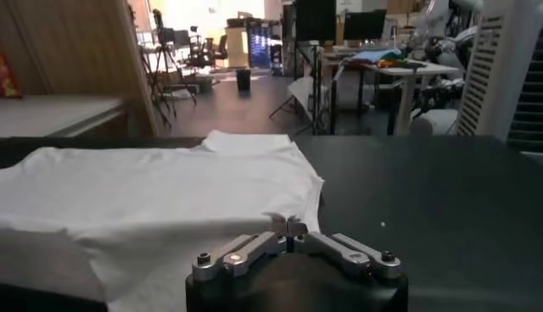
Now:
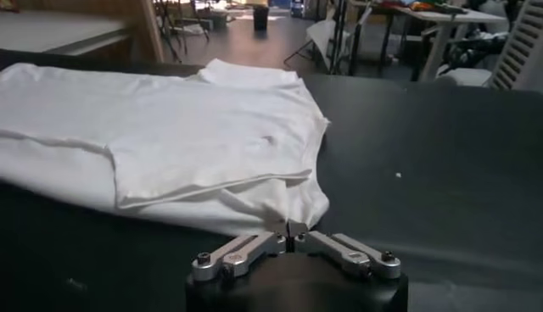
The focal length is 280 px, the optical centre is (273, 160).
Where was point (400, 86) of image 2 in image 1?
[376, 141]
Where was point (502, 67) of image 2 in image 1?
[465, 110]
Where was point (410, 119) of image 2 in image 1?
[387, 171]
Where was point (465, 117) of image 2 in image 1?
[434, 164]
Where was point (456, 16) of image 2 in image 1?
[417, 70]
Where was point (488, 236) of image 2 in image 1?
[464, 273]
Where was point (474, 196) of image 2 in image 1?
[449, 237]
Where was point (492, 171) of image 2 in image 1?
[462, 212]
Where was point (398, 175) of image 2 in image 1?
[383, 224]
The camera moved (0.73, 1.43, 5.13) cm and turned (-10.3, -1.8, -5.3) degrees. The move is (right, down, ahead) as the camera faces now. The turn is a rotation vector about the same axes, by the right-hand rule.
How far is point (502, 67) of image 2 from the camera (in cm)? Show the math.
Same point in image 1: (465, 110)
Lens distortion: small
Without the rotation = (465, 110) rotated by (10.3, 1.8, 5.3) degrees = (494, 74)
Disparity in x = 494 - 502 = -8 px, too small to triangulate
Depth by eye ~ 109.2 cm
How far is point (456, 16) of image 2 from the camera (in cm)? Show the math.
Same point in image 1: (417, 70)
Lens distortion: small
Without the rotation = (417, 70) rotated by (10.3, 1.8, 5.3) degrees = (451, 24)
Disparity in y = 24 - 16 = 8 px, too small to triangulate
Depth by eye ~ 122.8 cm
